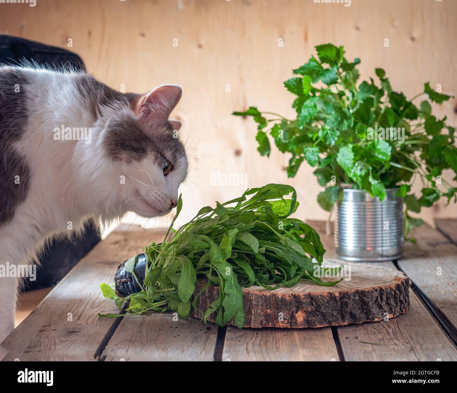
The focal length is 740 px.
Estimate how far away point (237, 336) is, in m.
0.776
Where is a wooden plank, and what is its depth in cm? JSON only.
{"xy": [280, 344], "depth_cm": 75.2}
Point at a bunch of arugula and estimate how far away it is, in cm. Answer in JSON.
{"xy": [228, 255], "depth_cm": 78.6}
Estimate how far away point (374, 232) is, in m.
1.080
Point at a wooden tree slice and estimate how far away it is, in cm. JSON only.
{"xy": [321, 301], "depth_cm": 78.5}
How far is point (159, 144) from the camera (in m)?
0.899
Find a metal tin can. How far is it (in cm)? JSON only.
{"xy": [369, 226], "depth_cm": 107.5}
